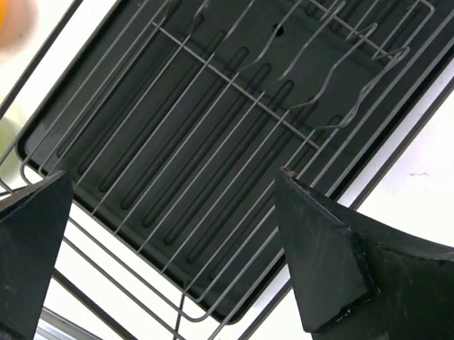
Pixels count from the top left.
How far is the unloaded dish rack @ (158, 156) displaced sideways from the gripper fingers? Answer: Left by 2.1 cm
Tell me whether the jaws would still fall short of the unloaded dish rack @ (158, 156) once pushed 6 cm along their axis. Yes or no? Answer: Yes
